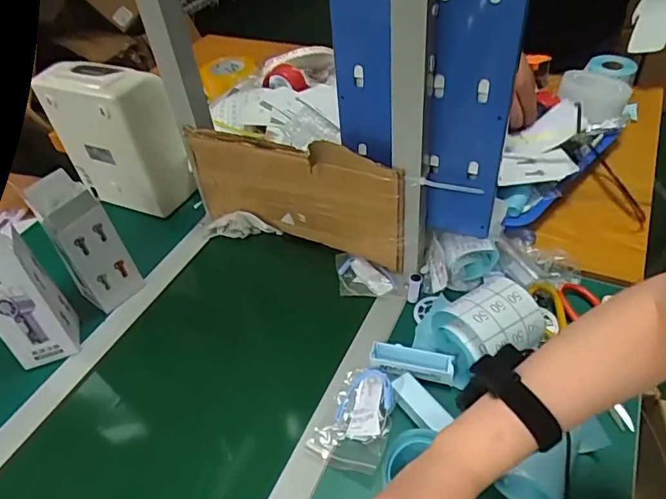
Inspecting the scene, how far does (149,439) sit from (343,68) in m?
0.688

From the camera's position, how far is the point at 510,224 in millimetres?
748

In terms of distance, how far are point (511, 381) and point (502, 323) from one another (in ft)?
0.650

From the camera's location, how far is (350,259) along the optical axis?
76.1cm

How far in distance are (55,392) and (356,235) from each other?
0.461m

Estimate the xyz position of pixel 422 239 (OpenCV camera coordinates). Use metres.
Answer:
(0.128, -0.014, 0.723)

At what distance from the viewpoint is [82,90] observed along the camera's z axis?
755mm

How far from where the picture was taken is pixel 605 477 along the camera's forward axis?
0.521m

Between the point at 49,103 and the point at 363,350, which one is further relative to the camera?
the point at 49,103

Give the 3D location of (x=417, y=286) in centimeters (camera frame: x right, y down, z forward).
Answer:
(12.0, 5.2, 71.4)

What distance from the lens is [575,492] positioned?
507 mm

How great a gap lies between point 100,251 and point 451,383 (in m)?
0.495

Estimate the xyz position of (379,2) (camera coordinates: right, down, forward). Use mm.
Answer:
(48, -256, 525)

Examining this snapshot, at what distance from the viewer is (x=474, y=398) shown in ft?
1.367

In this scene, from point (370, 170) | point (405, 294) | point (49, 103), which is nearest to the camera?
point (370, 170)

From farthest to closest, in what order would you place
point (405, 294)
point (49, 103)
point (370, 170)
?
point (49, 103), point (405, 294), point (370, 170)

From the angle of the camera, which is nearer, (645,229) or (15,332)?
(15,332)

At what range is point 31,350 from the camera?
0.660 meters

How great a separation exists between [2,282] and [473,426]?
543 mm

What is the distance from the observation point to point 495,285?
2.017 ft

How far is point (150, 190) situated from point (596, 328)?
2.357 feet

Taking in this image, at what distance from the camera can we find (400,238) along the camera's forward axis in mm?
701

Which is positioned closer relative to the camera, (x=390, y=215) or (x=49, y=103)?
(x=390, y=215)
